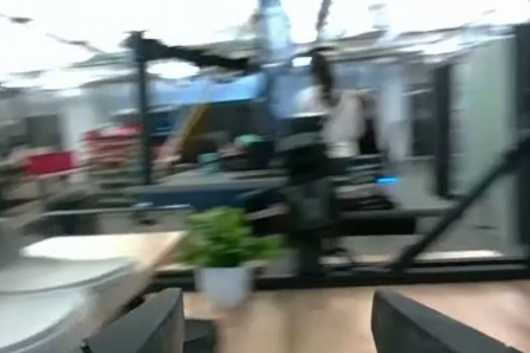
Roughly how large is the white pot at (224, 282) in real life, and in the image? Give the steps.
Physical size ≈ 8.4 cm
Edges: (199, 289), (250, 287)
Apparent size = √((250 - 199)² + (289 - 287)²) = 51 px
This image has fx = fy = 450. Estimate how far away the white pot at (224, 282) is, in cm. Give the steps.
Distance from the camera = focal length × physical size / apparent size = 450 × 8.4 / 51 = 74.1 cm
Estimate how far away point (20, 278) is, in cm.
34.7
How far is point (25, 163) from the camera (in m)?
4.698
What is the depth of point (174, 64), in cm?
130.6
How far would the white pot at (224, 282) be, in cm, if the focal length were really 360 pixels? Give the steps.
Distance from the camera = focal length × physical size / apparent size = 360 × 8.4 / 51 = 59.3 cm
